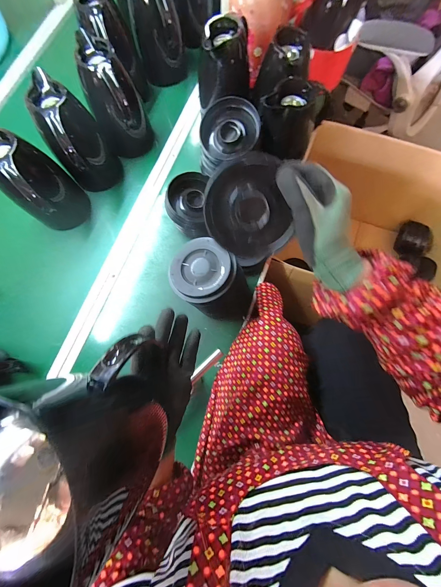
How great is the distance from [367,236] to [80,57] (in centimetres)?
112.0

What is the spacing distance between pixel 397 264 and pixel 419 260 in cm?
86.7

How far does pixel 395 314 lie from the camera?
0.255 metres

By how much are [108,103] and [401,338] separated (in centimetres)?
71.9

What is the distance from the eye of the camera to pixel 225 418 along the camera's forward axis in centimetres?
39.8

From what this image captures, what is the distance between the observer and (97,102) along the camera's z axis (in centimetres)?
51.5

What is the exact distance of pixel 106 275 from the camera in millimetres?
567

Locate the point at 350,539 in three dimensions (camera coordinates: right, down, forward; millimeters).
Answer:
(111, 211, 199)

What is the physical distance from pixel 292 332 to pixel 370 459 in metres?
0.215

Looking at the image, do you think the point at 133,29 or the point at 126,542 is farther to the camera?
the point at 133,29

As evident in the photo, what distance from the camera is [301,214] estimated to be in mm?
258

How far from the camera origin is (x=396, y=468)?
22.7 cm

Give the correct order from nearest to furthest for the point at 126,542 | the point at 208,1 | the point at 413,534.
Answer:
the point at 413,534
the point at 126,542
the point at 208,1

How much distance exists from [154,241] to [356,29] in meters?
0.721

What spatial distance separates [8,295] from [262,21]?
0.893 metres

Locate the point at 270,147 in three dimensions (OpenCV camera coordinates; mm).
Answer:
(107, -313, 495)

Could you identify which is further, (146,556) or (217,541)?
(146,556)

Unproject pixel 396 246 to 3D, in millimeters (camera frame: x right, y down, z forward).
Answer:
(736, -195, 969)

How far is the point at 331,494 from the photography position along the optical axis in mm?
232

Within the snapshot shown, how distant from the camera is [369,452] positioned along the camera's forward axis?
10.33 inches

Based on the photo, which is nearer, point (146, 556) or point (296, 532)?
point (296, 532)

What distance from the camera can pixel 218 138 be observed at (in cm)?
48.3

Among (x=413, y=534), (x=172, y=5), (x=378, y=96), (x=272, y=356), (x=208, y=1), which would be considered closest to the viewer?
(x=413, y=534)
